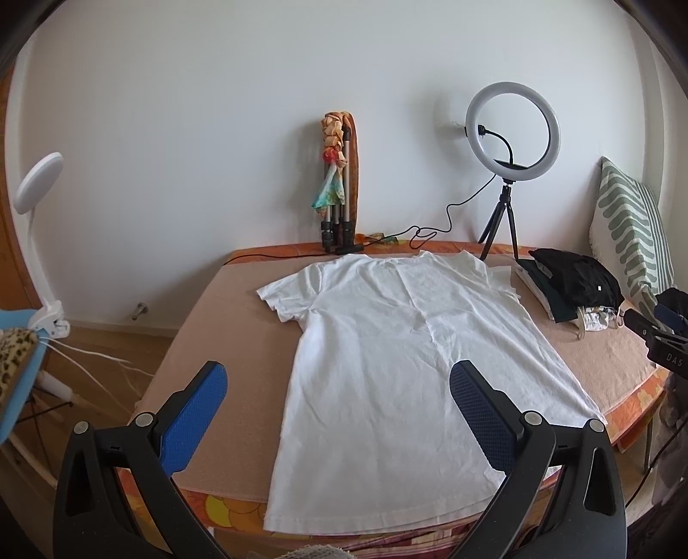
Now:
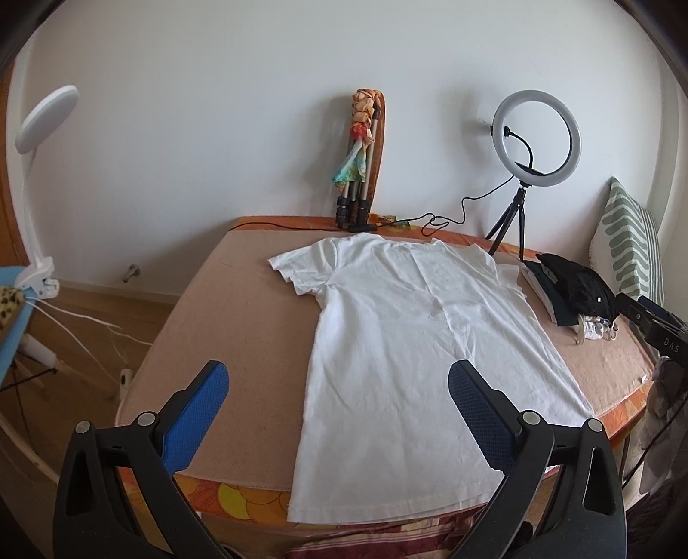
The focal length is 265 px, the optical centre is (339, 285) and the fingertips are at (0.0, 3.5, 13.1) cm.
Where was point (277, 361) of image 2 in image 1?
[260, 385]
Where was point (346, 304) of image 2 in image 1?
[327, 326]
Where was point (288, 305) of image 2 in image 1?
[273, 331]
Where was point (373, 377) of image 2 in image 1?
[349, 394]
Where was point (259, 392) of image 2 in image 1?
[243, 412]
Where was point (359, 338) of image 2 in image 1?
[337, 357]
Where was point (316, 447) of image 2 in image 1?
[291, 462]
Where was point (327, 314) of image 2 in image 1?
[307, 337]
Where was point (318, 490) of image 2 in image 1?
[292, 502]
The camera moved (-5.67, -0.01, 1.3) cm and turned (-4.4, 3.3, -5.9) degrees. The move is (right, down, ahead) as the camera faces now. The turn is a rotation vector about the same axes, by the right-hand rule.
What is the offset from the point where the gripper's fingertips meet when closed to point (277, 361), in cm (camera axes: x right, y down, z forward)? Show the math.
Match in image 1: (260, 385)
Lens distortion: too large to triangulate
Depth ~ 30.3 cm
Right of the camera ~ -7.3 cm
Down from the camera ~ 9.2 cm
Offset = (right, down, depth) - fingertips = (-7.3, 9.2, 30.3) - (0.0, 3.5, 13.1) = (-7.3, 5.7, 17.2) cm
Between the fingers? no
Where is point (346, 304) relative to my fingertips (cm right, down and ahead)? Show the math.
Match in image 1: (327, 326)
Lens distortion: small
With the camera's turn undone = (327, 326) rotated by (4.4, -3.3, 5.9) degrees = (309, 303)
Disparity in x = 309 - 346 = -37 px
Pixels from centre = 309 - 339 = -30 px
Depth = (focal length * move right - pixels from centre * move ahead) / disparity = (265 * (-5.67) - (-30) * 1.3) / (-37) = (-1502.55 - (-39)) / (-37) = -1463.55 / (-37) = 39.6 cm
Right of the camera = (x - centre x) * depth / focal length = (346 - 339) * 39.6 / 265 = 1.0 cm
Down from the camera = (y - centre y) * depth / focal length = (304 - 285) * 39.6 / 265 = 2.8 cm
Offset = (right, down, depth) - fingertips = (1.0, 2.8, 39.6) - (0.0, 3.5, 13.1) = (1.0, -0.7, 26.5) cm
Between the fingers? no
